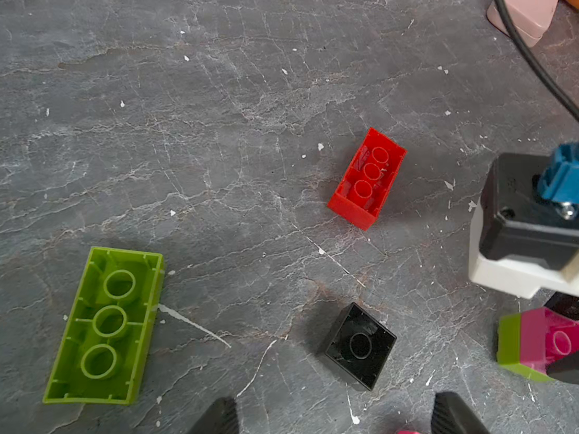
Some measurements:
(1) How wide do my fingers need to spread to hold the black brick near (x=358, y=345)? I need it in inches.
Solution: Around 1.4 inches, I'd say.
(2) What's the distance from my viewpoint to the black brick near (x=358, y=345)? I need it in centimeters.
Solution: It's about 19.5 centimeters away.
